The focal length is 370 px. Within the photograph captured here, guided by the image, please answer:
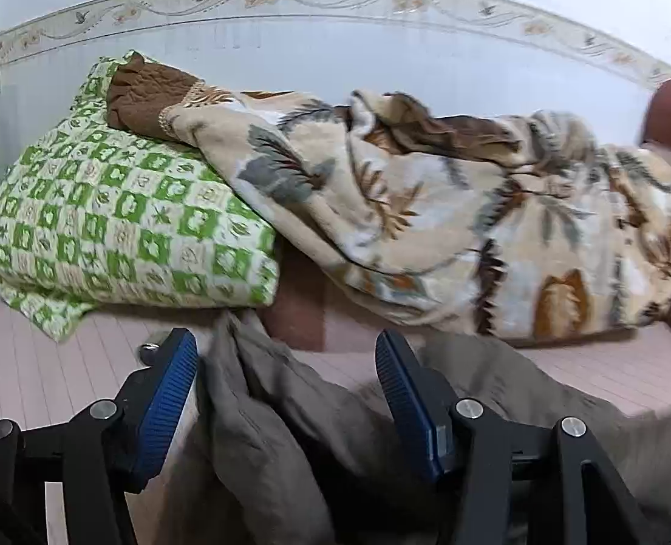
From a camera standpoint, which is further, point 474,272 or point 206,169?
point 474,272

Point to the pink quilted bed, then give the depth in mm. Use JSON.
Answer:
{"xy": [16, 379], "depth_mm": 354}

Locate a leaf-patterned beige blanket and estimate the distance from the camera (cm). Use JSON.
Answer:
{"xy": [472, 209], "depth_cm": 52.0}

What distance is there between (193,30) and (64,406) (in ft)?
2.311

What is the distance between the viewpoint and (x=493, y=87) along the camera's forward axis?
0.680 m

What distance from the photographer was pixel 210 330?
0.513 meters

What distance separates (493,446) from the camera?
65 mm

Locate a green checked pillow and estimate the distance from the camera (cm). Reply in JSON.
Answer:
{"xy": [132, 221], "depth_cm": 40.2}

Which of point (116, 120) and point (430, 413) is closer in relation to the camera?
point (430, 413)

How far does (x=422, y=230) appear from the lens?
518 mm

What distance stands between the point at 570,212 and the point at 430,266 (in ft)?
0.995

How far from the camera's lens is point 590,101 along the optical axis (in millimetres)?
689

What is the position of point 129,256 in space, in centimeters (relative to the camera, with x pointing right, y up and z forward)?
(-24.8, 1.6, 40.6)

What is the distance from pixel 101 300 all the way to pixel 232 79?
48.8 centimetres

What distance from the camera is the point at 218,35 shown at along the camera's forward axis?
606mm

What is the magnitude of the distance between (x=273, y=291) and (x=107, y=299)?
243 mm

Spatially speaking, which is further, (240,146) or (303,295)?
(303,295)

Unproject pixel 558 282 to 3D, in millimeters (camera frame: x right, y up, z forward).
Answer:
(352, -23, 516)

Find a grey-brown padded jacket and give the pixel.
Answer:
(278, 439)

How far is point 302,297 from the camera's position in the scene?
0.534m

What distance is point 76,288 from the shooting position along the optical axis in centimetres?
43.7
